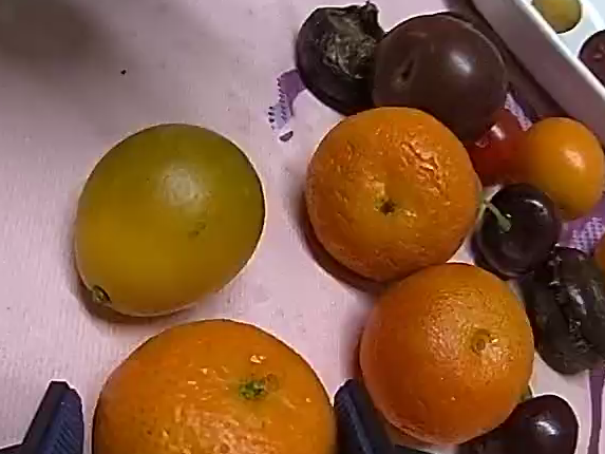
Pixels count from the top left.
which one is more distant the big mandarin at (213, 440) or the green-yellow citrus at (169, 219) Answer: That's the green-yellow citrus.
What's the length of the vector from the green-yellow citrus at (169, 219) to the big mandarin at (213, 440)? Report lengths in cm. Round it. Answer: roughly 4 cm
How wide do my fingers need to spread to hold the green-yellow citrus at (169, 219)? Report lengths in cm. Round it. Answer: Probably around 4 cm.
